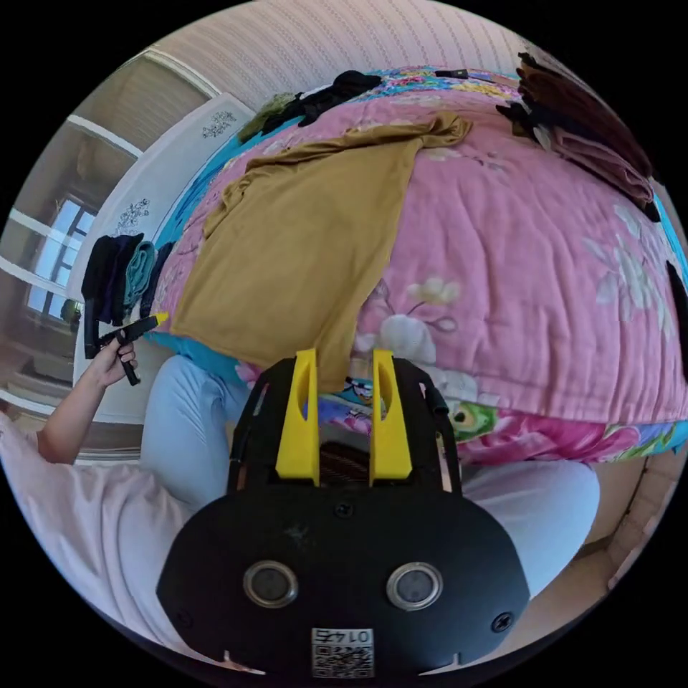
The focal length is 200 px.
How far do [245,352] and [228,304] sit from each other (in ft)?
0.27

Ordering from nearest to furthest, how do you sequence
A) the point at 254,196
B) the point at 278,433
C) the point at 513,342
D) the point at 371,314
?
the point at 278,433 < the point at 513,342 < the point at 371,314 < the point at 254,196

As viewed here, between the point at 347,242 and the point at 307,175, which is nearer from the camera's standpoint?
the point at 347,242

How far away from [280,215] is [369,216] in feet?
0.48

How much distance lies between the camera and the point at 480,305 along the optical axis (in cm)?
13.4

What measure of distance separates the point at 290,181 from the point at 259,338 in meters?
0.27

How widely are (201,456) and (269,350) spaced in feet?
0.81

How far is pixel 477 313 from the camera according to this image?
0.440 feet

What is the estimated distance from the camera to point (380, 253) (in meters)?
0.17

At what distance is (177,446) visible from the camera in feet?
0.81

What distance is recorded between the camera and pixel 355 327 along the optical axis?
0.18 m

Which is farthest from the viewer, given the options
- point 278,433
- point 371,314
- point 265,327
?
point 265,327

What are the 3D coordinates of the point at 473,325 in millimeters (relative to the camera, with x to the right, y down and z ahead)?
(98, -20, 135)

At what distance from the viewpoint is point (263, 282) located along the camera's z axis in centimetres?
23.5

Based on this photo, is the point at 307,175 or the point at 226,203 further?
the point at 226,203

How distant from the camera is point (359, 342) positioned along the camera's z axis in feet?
0.58

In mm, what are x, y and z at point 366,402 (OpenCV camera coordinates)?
(21, 51, 194)

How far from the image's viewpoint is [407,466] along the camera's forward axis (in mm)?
58

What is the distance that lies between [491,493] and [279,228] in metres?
0.41

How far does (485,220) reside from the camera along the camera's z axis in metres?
0.14

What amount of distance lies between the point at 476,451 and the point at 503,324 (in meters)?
0.12

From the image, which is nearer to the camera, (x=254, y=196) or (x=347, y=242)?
(x=347, y=242)

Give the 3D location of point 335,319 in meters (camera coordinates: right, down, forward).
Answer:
(-0.010, -0.029, 0.183)
